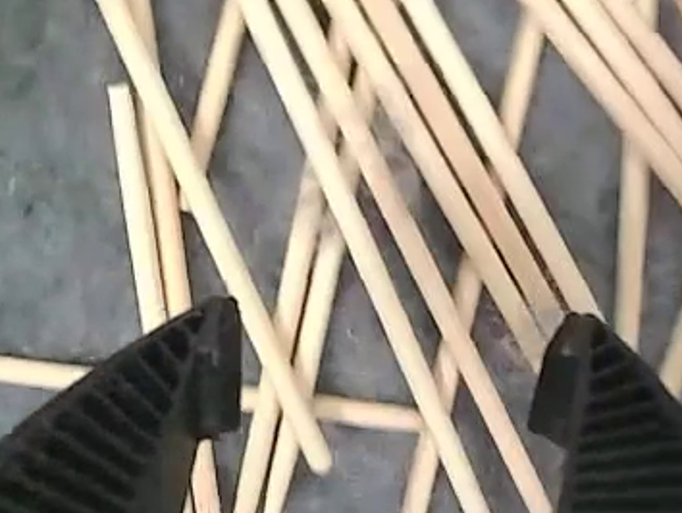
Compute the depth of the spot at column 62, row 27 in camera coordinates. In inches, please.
7.2 inches
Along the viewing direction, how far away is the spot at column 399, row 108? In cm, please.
18.9 centimeters
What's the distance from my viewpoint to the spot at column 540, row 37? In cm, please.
19.3 centimeters
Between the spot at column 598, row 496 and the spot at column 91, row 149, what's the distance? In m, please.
0.134 meters
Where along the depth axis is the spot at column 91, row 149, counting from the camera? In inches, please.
7.5 inches
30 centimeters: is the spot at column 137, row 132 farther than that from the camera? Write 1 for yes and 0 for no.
0
